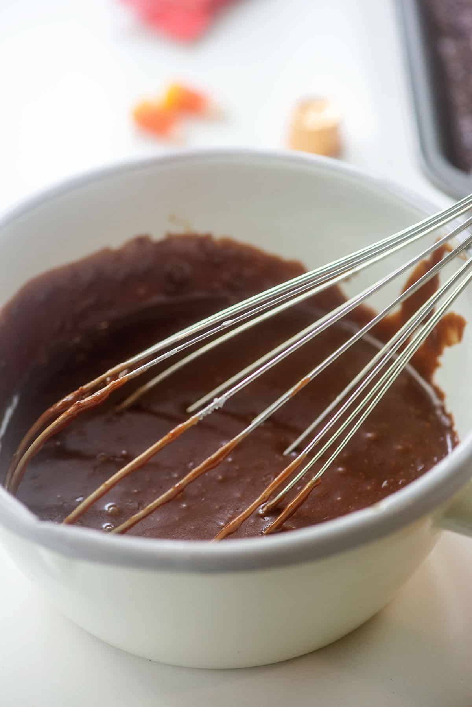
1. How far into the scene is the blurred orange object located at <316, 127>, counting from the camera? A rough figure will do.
about 52 centimetres
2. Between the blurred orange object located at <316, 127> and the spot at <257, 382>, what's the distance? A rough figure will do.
about 14 centimetres
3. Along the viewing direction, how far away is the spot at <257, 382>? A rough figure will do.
about 44 centimetres
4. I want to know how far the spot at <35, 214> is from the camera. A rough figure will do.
about 41 centimetres
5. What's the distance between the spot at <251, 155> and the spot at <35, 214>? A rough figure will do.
about 8 centimetres
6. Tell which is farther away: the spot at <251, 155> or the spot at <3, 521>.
the spot at <251, 155>
